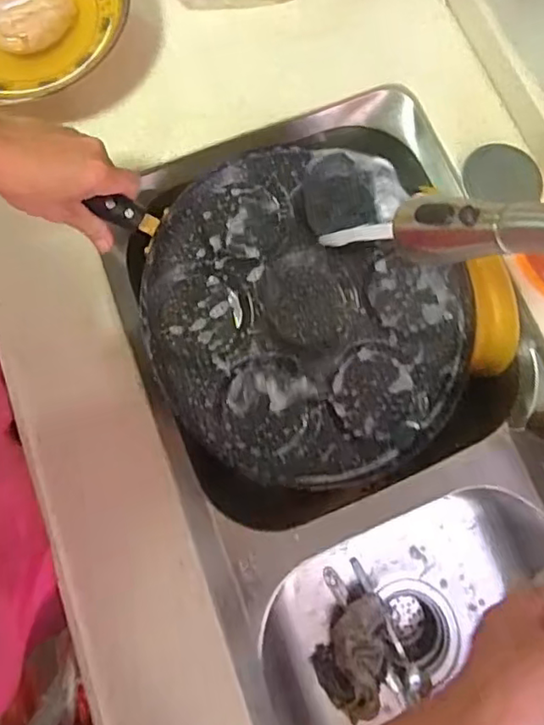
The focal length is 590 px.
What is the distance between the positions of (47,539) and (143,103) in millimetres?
443

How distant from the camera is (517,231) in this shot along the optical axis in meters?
0.31

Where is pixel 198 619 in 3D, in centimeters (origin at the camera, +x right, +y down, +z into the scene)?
(-6.6, 20.9, 60.7)

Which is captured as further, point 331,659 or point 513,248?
point 331,659

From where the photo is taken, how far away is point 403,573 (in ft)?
2.73

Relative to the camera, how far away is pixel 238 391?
1.829ft

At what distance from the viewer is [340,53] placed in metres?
0.63

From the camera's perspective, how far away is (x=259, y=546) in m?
0.65

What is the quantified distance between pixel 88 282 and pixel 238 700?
0.38m

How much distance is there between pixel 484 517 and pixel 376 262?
0.40 meters

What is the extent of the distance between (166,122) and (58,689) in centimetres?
80.9

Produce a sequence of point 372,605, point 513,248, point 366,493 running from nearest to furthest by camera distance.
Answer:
point 513,248 → point 366,493 → point 372,605

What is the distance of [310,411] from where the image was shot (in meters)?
0.56

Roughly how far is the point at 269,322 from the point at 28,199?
23.8cm

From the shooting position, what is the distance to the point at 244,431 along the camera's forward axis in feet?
1.83

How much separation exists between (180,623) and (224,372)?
22.4 centimetres

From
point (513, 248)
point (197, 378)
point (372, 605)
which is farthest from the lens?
point (372, 605)

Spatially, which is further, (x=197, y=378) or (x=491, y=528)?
(x=491, y=528)

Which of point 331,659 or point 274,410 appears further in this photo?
point 331,659

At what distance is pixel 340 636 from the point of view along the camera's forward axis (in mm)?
801

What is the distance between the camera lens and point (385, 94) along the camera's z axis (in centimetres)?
63.8

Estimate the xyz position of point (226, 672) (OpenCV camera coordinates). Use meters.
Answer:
(-0.040, 0.244, 0.597)

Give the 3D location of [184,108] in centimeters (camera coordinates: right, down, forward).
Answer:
(-9.9, -28.6, 61.6)
